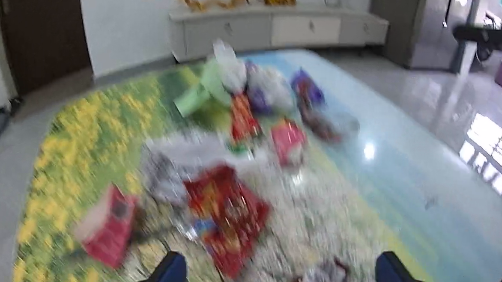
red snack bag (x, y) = [228, 211]
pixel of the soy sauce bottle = not visible
